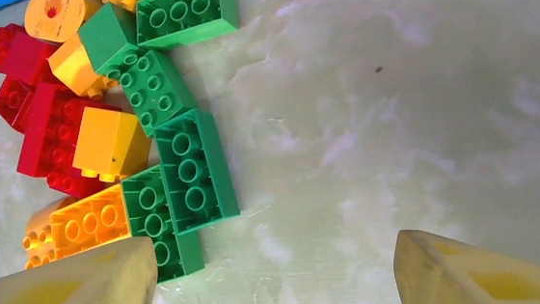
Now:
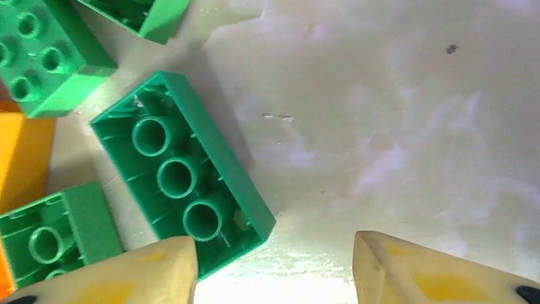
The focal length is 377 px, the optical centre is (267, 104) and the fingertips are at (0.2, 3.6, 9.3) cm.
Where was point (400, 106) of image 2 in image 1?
[349, 107]
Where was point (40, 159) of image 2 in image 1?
[143, 155]
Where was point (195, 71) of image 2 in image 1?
[226, 95]
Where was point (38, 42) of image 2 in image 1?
[158, 93]
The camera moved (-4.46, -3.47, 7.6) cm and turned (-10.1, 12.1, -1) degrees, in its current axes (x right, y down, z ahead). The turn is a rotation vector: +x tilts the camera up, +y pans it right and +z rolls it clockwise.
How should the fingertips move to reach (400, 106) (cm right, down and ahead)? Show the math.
In image 1: (349, 107)
Lens distortion: small
Without the rotation = (349, 107) rotated by (10.1, -12.1, 1) degrees = (269, 41)
Shift in x = 269 - 400 = -131 px
Pixels from centre = 269 - 267 = 2 px
Depth = (focal length × move right - pixels from centre × move ahead) / shift = (377 × (-4.46) - 2 × 7.6) / (-131) = (-1681.42 - 15.2) / (-131) = -1696.62 / (-131) = 13.0 cm
Right of the camera = (x - centre x) × depth / focal length = (400 - 267) × 13.0 / 377 = 4.6 cm
Down from the camera = (y - centre y) × depth / focal length = (106 - 104) × 13.0 / 377 = 0.1 cm
From the fingertips = (right, down, depth) - fingertips = (4.6, 0.1, 13.0) - (0.2, 3.6, 9.3) = (4.4, -3.5, 3.7) cm
Is that point where the fingertips would close? no
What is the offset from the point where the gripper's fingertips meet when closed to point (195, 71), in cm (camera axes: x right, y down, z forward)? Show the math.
In image 1: (226, 95)
Lens distortion: small
Without the rotation = (226, 95) rotated by (10.1, -12.1, 1) degrees = (141, 24)
Shift in x = 141 - 195 = -54 px
Pixels from centre = 141 - 267 = -126 px
Depth = (focal length × move right - pixels from centre × move ahead) / shift = (377 × (-4.46) - (-126) × 7.6) / (-54) = (-1681.42 - (-957.6)) / (-54) = -723.82 / (-54) = 13.4 cm
Right of the camera = (x - centre x) × depth / focal length = (195 - 267) × 13.4 / 377 = -2.6 cm
Down from the camera = (y - centre y) × depth / focal length = (71 - 104) × 13.4 / 377 = -1.2 cm
From the fingertips = (right, down, depth) - fingertips = (-2.6, -1.2, 13.4) - (0.2, 3.6, 9.3) = (-2.8, -4.8, 4.1) cm
Is that point where the fingertips would close? no
